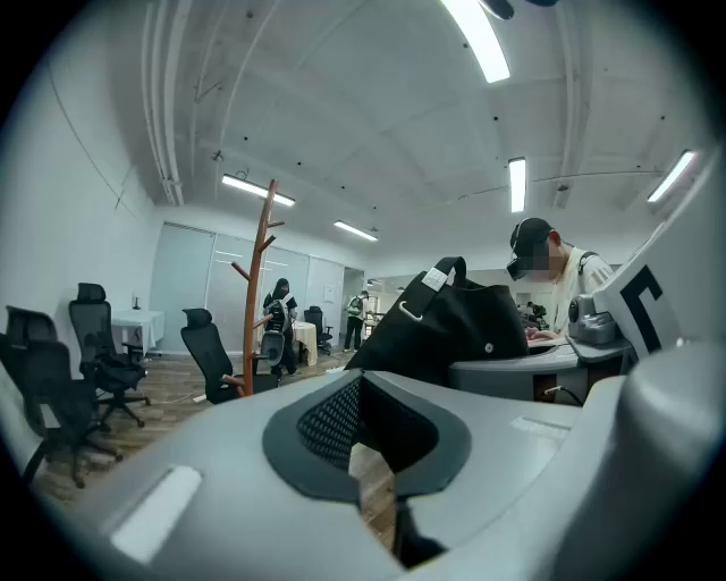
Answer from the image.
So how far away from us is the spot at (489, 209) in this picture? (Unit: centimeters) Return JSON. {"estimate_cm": 342}
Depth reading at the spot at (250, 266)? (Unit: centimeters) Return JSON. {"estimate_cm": 322}
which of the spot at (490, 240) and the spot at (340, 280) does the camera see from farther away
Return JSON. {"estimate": "spot at (340, 280)"}
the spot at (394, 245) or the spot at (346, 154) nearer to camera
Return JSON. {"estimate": "spot at (346, 154)"}
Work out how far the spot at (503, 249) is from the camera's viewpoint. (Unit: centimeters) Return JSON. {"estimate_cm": 344}
